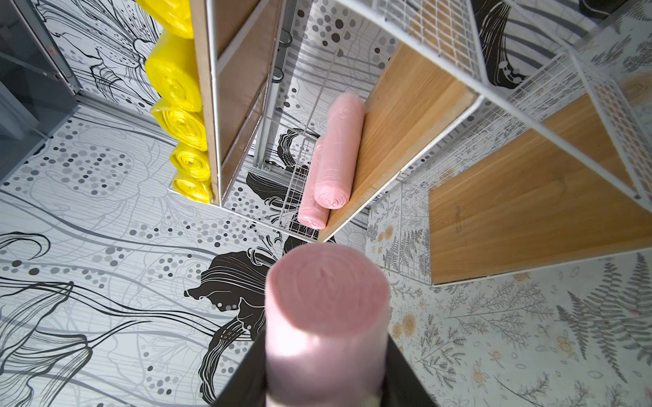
(1) Say the depth of point (229, 352). Roughly is fine.
Solution: 576 mm
(2) Relative to the camera, is point (140, 350) farther off than point (204, 167)? Write 1 for yes and 0 for no.
Solution: 1
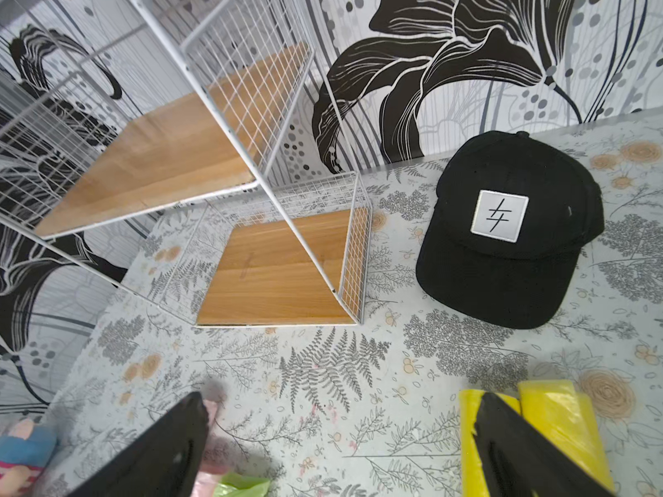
(3) Say the depth of point (394, 230). Roughly is fine.
Solution: 431 mm
(4) Relative to the camera, is point (85, 322) farther off than point (40, 79)? Write 1 for yes and 0 for no.
Solution: 1
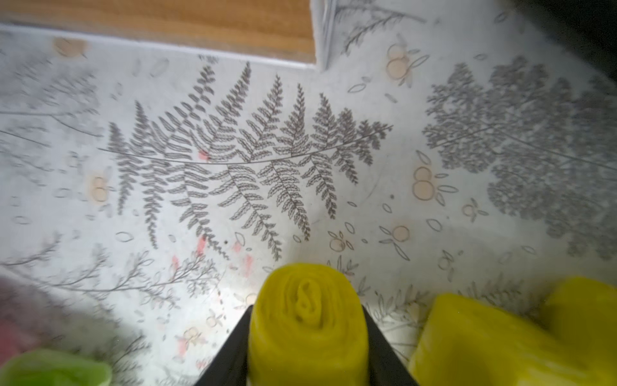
(5) Say the depth of point (59, 72). Roughly is fine.
Solution: 123 mm
